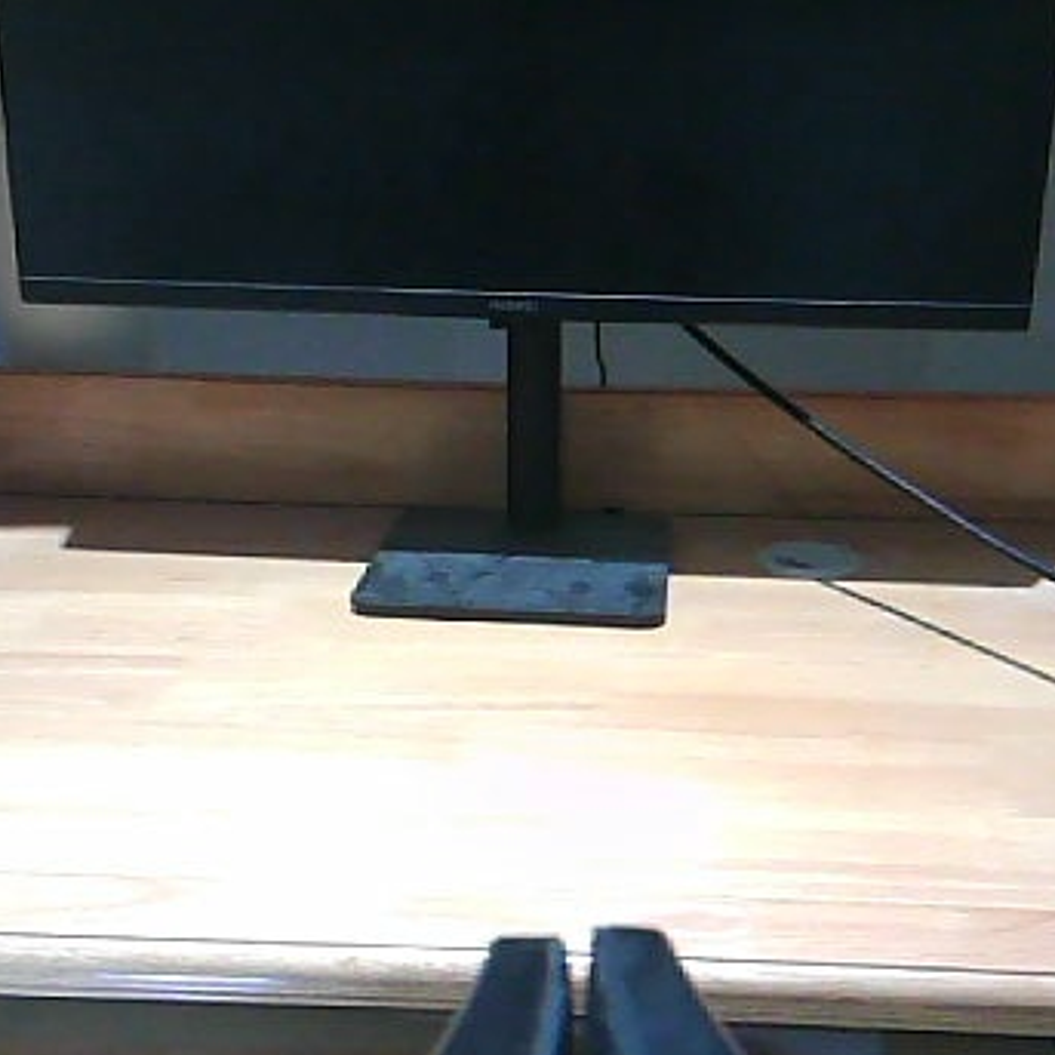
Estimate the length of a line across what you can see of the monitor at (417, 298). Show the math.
Real span ≈ 53.3 cm
Edges: (29, 298), (1028, 298)
Apparent span = 1028 - 29 = 999 px
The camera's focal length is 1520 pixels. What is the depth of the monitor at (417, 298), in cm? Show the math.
Distance from the camera = focal length · real span / apparent span = 1520 · 53.3 / 999 = 81.1 cm
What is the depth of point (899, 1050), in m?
0.569
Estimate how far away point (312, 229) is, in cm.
81.1
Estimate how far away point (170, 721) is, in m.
0.699
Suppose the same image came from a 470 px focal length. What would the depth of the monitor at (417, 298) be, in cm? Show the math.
Distance from the camera = focal length · real span / apparent span = 470 · 53.3 / 999 = 25.1 cm
